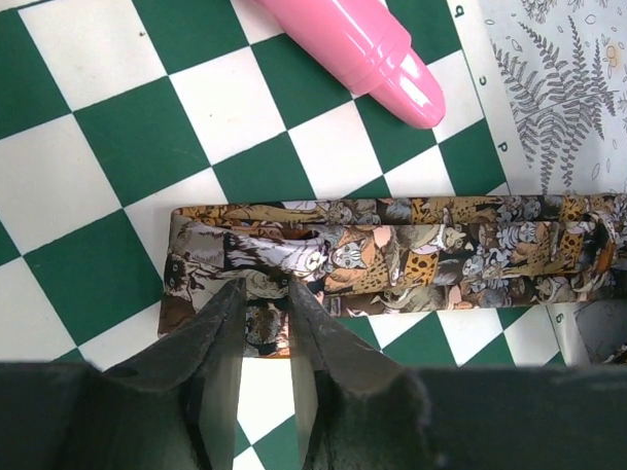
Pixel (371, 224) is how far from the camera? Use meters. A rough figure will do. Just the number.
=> 0.20
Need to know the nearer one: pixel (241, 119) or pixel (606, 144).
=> pixel (241, 119)
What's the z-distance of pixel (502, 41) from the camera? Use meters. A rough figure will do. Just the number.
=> 0.25
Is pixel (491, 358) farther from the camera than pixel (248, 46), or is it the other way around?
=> pixel (491, 358)
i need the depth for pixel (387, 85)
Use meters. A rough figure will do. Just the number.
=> 0.18
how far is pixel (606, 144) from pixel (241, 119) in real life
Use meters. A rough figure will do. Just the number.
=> 0.25
